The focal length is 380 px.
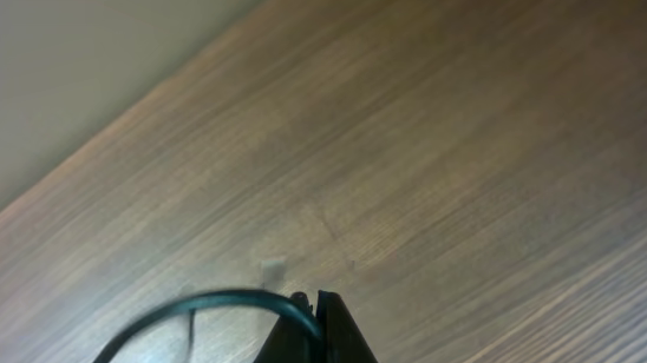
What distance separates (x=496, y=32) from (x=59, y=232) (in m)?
0.624

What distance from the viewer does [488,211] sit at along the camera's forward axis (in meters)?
0.392

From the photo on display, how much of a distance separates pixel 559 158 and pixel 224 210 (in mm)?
373

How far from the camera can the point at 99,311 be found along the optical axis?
476 mm

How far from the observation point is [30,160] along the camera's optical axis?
52.9 centimetres

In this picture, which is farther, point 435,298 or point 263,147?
point 263,147

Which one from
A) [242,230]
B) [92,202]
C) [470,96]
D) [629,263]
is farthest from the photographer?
[92,202]

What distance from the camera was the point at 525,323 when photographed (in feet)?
1.177

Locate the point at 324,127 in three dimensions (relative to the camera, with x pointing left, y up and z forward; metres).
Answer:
(-0.001, 0.065, 0.464)

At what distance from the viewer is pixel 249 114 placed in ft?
1.627

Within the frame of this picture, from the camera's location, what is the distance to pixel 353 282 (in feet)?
1.337

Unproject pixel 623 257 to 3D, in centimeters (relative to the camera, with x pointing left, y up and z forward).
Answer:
(-27.4, -6.9, 35.3)

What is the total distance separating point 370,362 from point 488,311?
354mm

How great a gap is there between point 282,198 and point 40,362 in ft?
1.219

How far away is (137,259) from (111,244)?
49 millimetres

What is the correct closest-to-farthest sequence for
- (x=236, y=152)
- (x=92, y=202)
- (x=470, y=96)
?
(x=470, y=96) < (x=236, y=152) < (x=92, y=202)

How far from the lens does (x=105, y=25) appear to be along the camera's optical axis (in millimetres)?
442

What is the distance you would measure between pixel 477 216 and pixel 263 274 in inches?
9.39

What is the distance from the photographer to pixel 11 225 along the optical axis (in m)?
0.550

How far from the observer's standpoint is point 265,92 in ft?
1.637

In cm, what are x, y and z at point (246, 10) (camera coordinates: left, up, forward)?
(11.1, 24.6, 53.8)

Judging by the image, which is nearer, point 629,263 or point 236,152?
point 629,263
